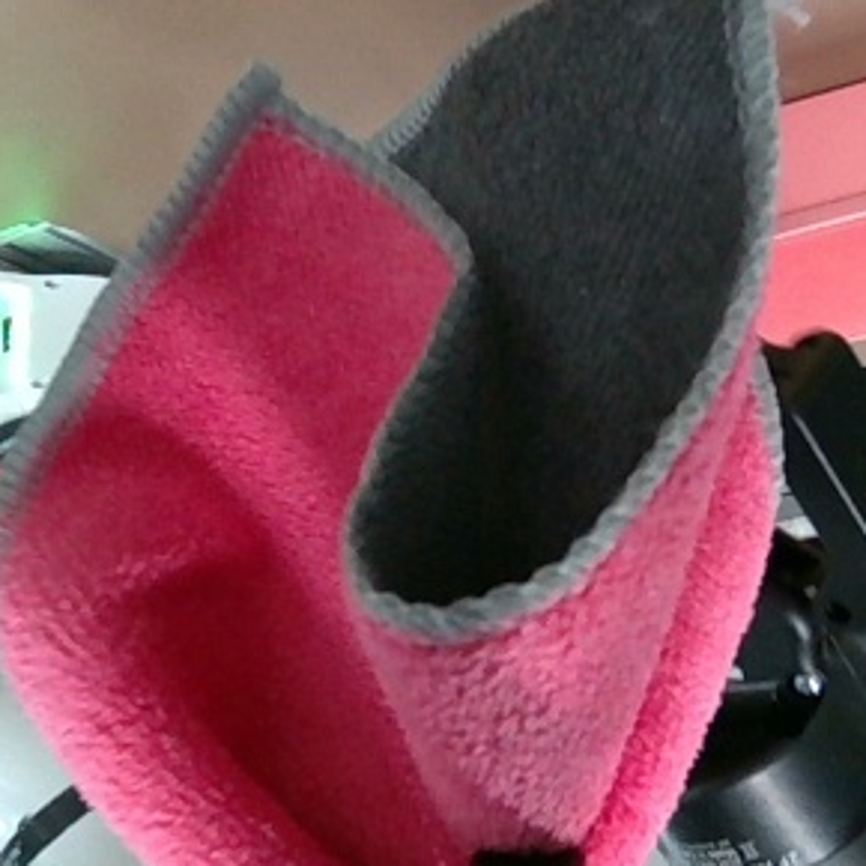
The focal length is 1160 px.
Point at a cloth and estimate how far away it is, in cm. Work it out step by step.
Location: (371, 541)
Edges: (1, 477), (775, 482)
Apparent size = √((775 - 1)² + (482 - 477)²) = 774 px
Real size ≈ 10.9 cm
Depth = focal length · real size / apparent size = 1160 · 10.9 / 774 = 16.3 cm
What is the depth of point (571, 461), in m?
0.163
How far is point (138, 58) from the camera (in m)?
0.669
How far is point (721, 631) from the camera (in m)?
0.171
